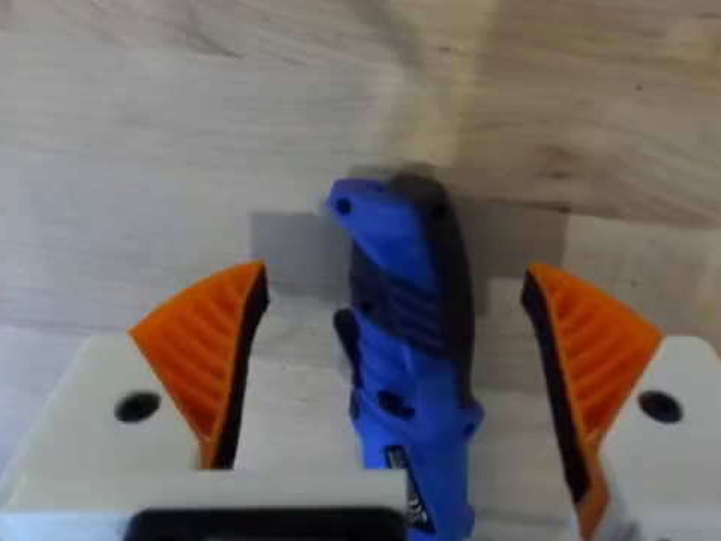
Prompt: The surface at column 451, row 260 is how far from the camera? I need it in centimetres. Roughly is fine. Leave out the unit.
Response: 19

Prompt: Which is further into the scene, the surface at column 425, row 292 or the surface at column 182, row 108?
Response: surface at column 182, row 108

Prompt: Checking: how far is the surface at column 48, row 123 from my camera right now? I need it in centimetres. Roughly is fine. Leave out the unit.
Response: 23

